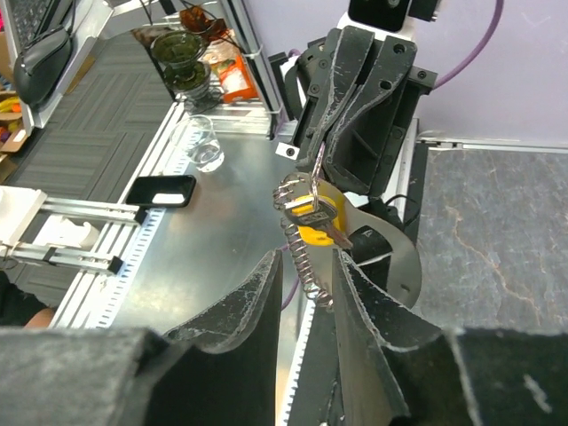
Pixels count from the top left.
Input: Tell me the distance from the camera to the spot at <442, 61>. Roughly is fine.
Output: 62 cm
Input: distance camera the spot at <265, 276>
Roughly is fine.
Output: 11 cm
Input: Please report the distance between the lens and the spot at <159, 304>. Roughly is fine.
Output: 68 cm
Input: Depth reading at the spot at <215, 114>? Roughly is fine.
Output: 91 cm
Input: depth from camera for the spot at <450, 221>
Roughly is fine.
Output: 62 cm
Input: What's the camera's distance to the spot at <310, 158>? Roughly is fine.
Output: 18 cm
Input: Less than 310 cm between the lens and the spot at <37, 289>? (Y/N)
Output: Y
